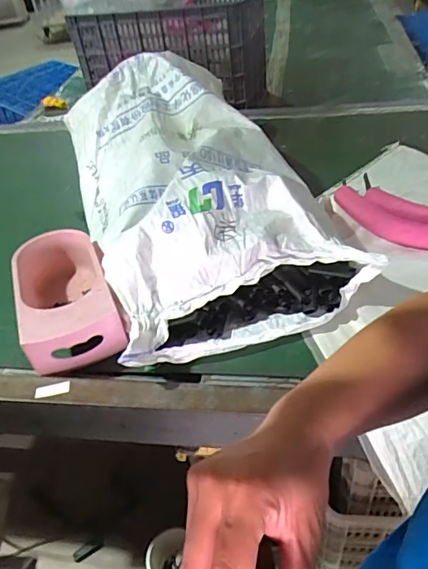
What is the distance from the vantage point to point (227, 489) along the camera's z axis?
0.24 m

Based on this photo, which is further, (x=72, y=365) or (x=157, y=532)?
(x=157, y=532)

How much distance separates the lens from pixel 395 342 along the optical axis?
36.0 centimetres

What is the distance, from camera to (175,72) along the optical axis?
49.11 inches

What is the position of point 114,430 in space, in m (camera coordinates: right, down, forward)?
(-0.156, 0.228, 0.720)

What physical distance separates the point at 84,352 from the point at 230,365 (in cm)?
23.3

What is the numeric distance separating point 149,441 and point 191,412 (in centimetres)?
11.5

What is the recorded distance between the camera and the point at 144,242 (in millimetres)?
771

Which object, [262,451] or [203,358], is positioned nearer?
[262,451]

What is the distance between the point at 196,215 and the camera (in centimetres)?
77.7

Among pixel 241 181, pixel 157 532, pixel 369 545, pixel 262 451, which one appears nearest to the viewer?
pixel 262 451

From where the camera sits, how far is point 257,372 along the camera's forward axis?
709 millimetres

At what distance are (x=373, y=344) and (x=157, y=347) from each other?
41.0 centimetres

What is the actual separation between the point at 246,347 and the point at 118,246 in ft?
0.90

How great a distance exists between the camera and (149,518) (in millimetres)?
1377

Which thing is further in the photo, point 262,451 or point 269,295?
point 269,295

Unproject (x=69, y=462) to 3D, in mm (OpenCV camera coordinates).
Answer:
(-488, 601, 1560)

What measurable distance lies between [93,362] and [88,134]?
675 mm

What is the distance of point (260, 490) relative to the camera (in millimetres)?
242

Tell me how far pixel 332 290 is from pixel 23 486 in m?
1.27

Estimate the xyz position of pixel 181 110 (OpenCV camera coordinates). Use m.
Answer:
(-0.085, -0.454, 1.212)

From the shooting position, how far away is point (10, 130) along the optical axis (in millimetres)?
1707

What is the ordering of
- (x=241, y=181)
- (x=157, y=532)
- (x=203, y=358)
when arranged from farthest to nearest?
(x=157, y=532) → (x=241, y=181) → (x=203, y=358)
